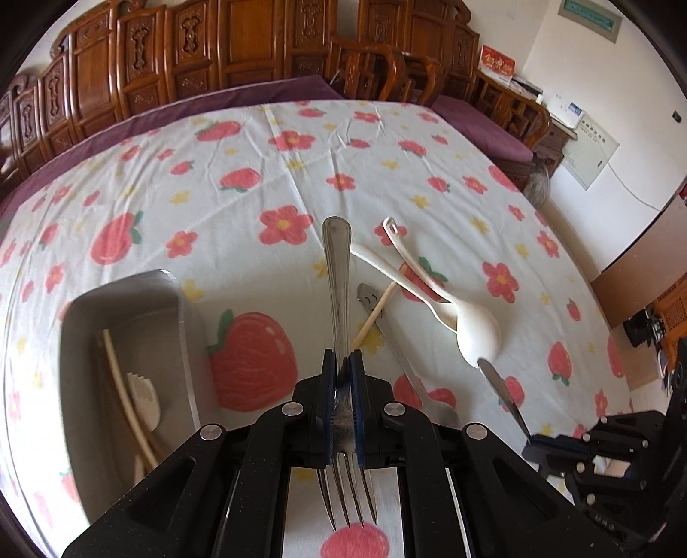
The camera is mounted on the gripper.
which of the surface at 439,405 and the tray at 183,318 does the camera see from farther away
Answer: The surface at 439,405
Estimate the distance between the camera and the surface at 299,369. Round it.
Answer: Approx. 19 cm
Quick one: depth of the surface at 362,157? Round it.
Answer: Approx. 34 cm
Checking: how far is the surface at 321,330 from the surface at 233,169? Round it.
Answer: Approx. 24 cm
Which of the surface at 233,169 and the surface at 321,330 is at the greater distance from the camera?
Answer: The surface at 233,169
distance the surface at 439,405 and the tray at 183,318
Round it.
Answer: Approx. 19 cm
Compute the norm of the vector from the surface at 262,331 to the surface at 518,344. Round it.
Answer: Approx. 25 cm
